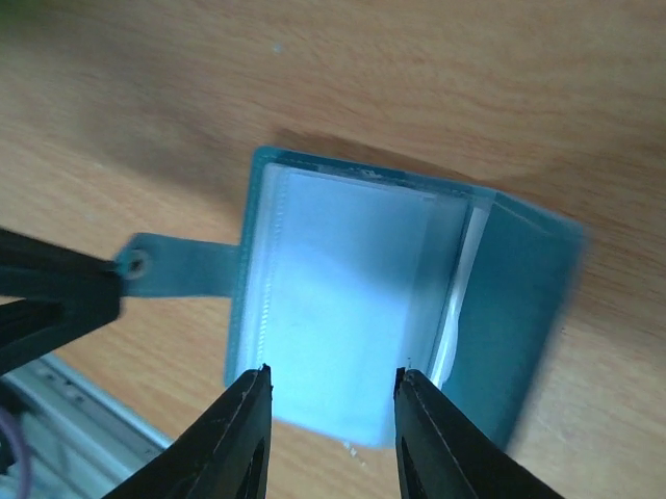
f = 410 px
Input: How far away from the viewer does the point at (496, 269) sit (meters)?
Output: 0.133 m
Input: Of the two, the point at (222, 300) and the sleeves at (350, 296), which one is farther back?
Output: The point at (222, 300)
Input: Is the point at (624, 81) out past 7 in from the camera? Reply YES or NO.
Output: NO
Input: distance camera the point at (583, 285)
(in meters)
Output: 0.128 m
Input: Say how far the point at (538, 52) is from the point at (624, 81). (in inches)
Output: 1.0 in
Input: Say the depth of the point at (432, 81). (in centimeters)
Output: 13.7 cm
